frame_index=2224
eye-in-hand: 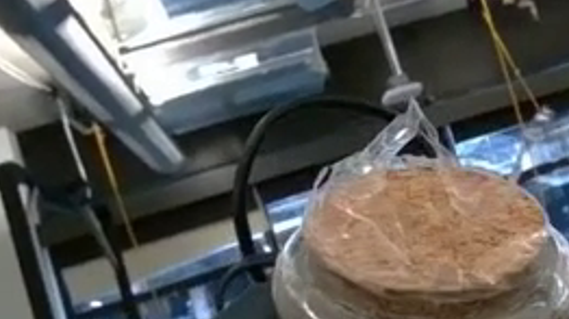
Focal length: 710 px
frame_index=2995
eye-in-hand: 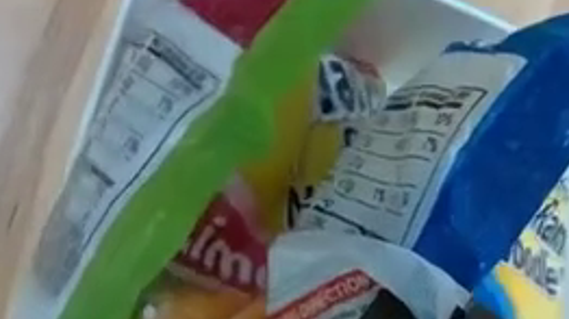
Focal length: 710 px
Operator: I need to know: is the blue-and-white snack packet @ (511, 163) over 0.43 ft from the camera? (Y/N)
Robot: N
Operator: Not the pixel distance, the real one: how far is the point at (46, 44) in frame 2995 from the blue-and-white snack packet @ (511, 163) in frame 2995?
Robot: ~0.5 ft
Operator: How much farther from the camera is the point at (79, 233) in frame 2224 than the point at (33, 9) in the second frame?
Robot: 16.5 ft
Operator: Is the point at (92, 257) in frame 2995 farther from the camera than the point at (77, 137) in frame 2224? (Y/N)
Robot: N
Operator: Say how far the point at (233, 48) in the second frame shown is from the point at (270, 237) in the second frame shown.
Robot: ~0.1 ft
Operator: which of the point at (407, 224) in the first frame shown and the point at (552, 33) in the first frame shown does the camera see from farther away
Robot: the point at (552, 33) in the first frame shown
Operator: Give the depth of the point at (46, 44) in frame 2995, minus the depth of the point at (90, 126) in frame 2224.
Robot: -15.9 ft
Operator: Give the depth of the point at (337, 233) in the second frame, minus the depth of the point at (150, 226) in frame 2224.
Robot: -16.5 ft
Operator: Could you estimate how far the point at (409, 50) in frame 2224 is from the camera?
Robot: ~16.5 ft
